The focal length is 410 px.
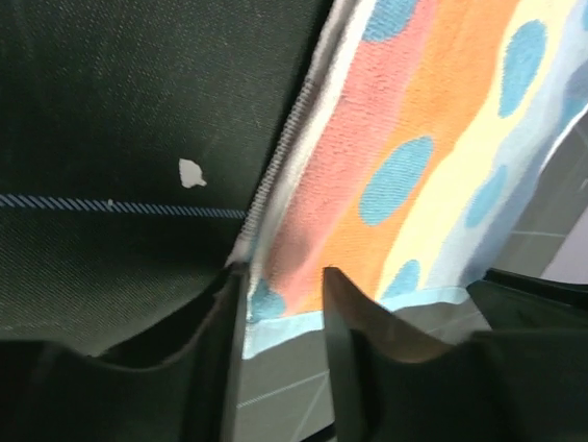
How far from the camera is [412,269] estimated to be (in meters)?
0.242

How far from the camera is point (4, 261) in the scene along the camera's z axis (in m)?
0.095

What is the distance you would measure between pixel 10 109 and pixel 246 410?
0.606 feet

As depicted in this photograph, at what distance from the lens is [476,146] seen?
0.213 meters

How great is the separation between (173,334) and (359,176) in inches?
3.95

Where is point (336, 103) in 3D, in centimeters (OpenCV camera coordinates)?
(1.4, -3.8, 13.2)

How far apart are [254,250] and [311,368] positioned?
0.127 m

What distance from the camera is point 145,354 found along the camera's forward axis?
0.068 m

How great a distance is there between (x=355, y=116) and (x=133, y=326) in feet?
0.335

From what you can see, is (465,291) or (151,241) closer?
(151,241)

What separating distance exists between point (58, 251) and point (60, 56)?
0.048 metres

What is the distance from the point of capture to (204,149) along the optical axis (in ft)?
0.385

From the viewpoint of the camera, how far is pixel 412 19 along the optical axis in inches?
5.31

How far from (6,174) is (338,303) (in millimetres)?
80

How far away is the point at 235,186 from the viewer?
0.132 metres

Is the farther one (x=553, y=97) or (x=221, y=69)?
(x=553, y=97)

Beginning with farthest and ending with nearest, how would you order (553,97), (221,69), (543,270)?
(543,270)
(553,97)
(221,69)

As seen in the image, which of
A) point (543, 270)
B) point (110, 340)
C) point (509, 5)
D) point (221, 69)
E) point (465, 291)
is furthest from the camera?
point (543, 270)

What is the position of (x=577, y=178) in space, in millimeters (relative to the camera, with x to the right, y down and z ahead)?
(335, -50, 479)

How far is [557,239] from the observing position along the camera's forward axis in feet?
1.964

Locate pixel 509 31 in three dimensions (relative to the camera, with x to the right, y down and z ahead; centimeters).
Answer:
(9.5, -8.3, 17.9)

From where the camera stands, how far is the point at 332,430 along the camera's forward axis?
0.335m

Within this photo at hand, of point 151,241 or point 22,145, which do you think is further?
point 151,241
